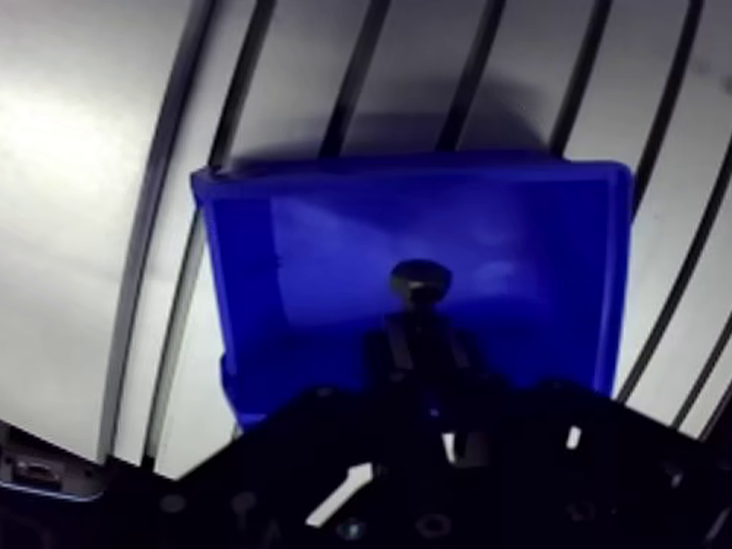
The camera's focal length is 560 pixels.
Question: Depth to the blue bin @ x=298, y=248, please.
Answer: Approximately 267 mm.

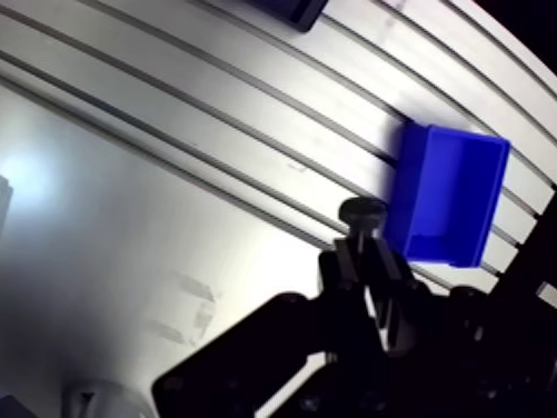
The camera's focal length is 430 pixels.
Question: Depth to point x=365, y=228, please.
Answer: Approximately 166 mm.

